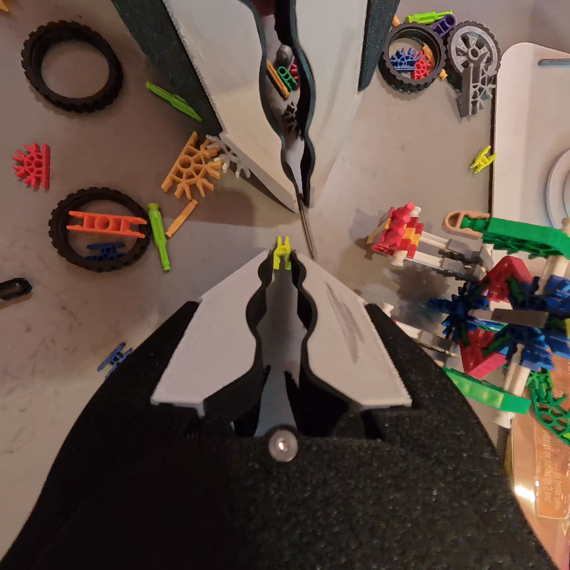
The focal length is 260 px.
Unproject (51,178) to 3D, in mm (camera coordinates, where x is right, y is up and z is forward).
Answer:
(-124, 57, 136)

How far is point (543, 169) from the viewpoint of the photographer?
191 millimetres

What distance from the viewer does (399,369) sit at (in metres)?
0.072

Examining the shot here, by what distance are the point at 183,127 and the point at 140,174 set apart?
3.7 cm

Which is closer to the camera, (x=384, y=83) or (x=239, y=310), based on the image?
(x=239, y=310)

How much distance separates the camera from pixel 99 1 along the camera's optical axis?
0.140m

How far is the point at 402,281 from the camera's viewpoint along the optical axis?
6.84 inches

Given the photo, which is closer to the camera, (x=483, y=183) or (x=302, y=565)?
(x=302, y=565)

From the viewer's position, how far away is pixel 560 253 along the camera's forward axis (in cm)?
10.1

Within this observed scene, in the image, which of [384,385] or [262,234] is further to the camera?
[262,234]

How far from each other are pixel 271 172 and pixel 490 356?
5.21 inches

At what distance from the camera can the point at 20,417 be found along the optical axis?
0.132 metres

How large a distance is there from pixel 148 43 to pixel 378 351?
0.394ft

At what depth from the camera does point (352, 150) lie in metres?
0.168

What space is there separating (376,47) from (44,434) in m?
0.231

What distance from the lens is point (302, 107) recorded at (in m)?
0.112

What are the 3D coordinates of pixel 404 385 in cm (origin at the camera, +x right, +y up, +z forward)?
(3.1, -2.6, 6.8)

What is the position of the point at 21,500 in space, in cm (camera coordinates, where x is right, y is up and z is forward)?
(-13.3, -10.8, 13.2)

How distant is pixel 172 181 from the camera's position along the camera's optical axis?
0.146 metres

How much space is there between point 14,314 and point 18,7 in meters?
0.162

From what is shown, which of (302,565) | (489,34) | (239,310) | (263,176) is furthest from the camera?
(489,34)

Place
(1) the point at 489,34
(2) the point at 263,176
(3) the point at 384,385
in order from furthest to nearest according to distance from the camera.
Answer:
(1) the point at 489,34 → (2) the point at 263,176 → (3) the point at 384,385

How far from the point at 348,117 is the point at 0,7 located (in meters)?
0.189
